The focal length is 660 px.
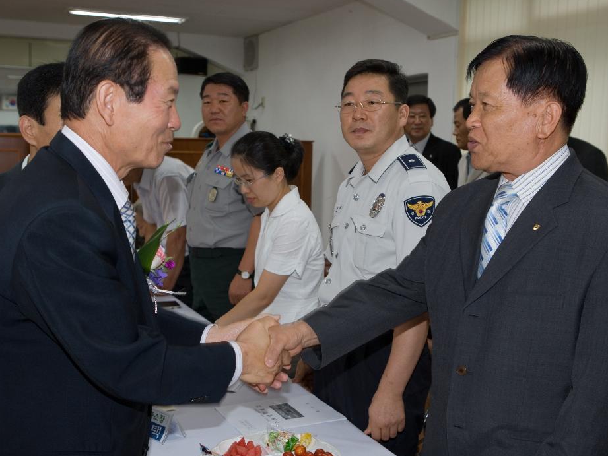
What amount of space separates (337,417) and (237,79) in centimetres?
260

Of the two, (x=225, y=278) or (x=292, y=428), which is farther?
(x=225, y=278)

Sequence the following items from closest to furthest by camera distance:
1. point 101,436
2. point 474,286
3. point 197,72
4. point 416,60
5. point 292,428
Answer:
point 101,436 → point 474,286 → point 292,428 → point 416,60 → point 197,72

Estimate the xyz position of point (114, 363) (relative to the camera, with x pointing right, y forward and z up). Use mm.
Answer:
(-327, 1132, -235)

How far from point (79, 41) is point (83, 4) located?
7988mm

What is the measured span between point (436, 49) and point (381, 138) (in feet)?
15.5

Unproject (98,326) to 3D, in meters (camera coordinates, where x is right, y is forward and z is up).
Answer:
(-0.35, 1.12, -0.17)

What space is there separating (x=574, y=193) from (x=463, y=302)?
0.33m

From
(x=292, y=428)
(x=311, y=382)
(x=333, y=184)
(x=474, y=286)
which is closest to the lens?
(x=474, y=286)

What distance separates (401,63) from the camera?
7.11 metres

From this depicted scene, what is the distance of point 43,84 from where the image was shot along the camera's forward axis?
1889 mm

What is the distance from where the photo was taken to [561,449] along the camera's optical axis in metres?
1.28

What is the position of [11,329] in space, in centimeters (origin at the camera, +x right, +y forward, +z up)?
(-52, 116, -18)

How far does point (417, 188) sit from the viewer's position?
85.3 inches

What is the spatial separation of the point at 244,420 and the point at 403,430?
60 cm

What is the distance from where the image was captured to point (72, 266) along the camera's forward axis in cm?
109

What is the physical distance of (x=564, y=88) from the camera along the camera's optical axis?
1421 mm

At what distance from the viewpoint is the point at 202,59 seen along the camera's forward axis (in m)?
11.0

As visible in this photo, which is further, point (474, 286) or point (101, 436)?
point (474, 286)

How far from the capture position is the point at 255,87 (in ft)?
35.2

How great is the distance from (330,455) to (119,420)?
1.81 feet

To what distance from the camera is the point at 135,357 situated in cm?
117

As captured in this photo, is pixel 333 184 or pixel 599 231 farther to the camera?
pixel 333 184
